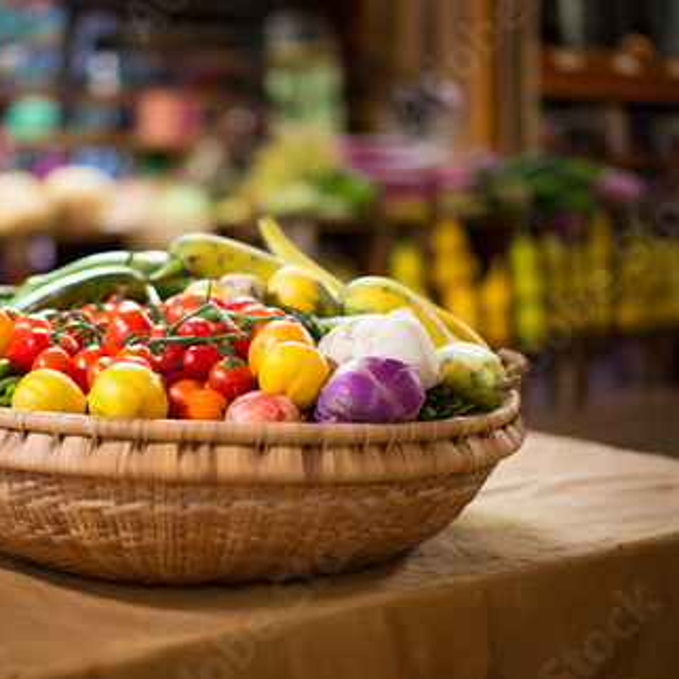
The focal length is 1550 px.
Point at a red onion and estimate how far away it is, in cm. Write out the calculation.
Pixel: (370, 393)
Edges: (315, 405), (422, 386)
Apparent span = √((422 - 315)² + (405 - 386)²) = 109 px
Actual span ≈ 7.3 cm
Distance = focal length · actual span / apparent span = 1550 · 7.3 / 109 = 103.8 cm
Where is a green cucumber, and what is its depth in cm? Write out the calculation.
Pixel: (91, 264)
Edges: (9, 300), (165, 251)
Apparent span = √((165 - 9)² + (300 - 251)²) = 164 px
Actual span ≈ 14.4 cm
Distance = focal length · actual span / apparent span = 1550 · 14.4 / 164 = 136.1 cm
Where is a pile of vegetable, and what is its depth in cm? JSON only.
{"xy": [203, 340], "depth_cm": 109.2}
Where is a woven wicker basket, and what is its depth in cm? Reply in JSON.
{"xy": [192, 486], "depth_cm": 100.1}
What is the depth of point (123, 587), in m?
1.069
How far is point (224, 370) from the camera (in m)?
1.086
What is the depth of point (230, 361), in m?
1.086
